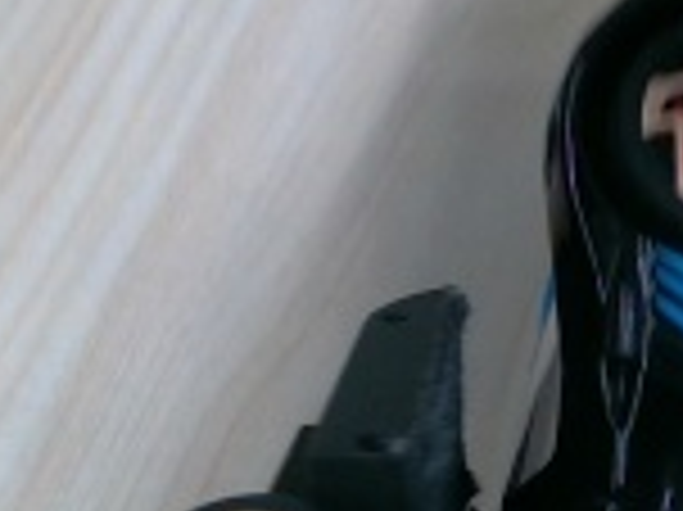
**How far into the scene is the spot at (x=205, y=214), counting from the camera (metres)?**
0.159 metres

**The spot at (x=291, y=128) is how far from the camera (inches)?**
6.4 inches

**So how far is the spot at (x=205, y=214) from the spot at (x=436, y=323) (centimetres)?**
6.9 centimetres

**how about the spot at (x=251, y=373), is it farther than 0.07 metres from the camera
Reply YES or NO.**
YES

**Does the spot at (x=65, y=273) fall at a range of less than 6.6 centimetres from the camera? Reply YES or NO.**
NO

